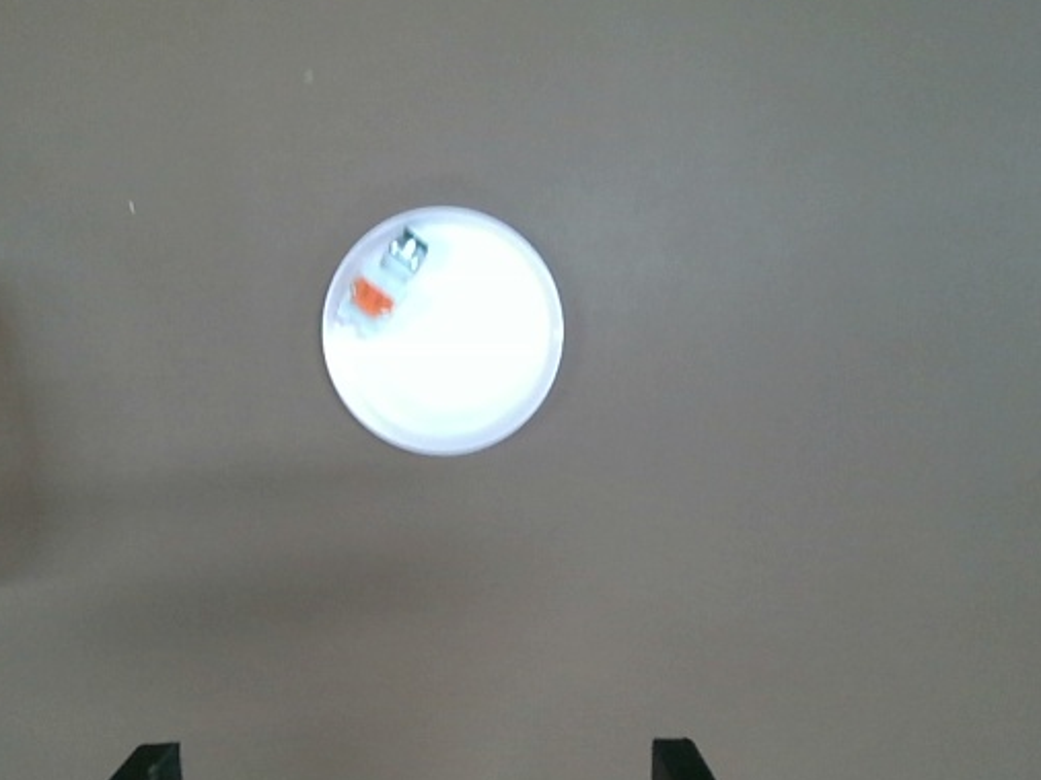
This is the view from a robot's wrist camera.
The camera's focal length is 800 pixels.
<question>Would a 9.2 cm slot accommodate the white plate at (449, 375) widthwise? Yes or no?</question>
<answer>no</answer>
